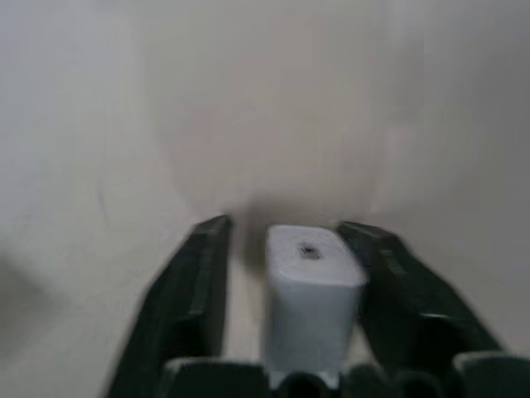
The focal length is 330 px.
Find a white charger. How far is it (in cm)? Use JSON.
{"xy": [314, 290], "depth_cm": 7.4}
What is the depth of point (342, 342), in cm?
7.8
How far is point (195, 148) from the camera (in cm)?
10.2
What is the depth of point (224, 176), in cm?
10.4
